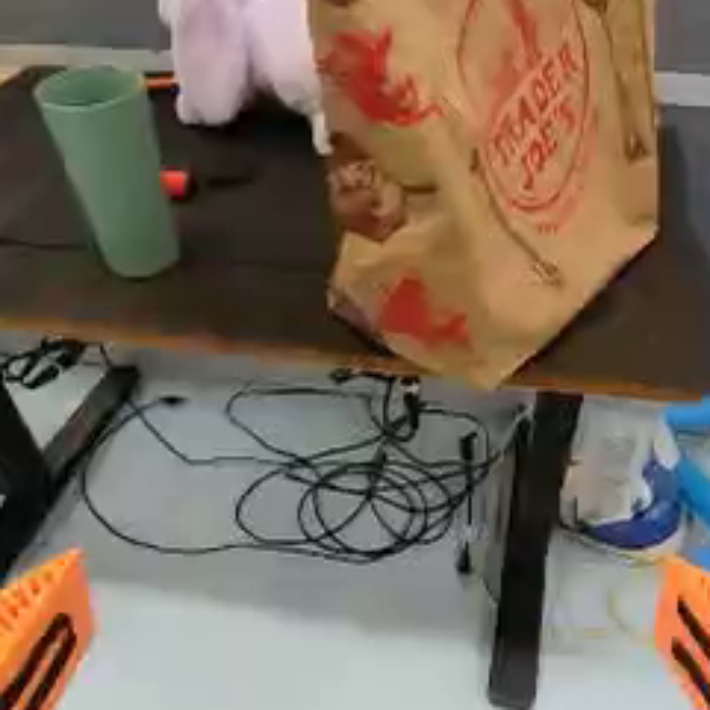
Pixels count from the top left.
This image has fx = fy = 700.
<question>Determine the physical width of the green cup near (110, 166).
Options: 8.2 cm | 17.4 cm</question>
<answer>8.2 cm</answer>
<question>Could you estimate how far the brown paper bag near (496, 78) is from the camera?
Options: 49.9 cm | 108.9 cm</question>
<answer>49.9 cm</answer>
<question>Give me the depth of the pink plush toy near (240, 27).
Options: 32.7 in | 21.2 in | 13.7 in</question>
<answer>32.7 in</answer>
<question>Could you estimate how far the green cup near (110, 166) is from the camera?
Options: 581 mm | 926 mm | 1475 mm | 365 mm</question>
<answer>581 mm</answer>
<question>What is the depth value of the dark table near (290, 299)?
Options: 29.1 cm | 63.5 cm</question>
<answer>63.5 cm</answer>
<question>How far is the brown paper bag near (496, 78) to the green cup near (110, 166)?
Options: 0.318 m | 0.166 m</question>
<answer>0.318 m</answer>
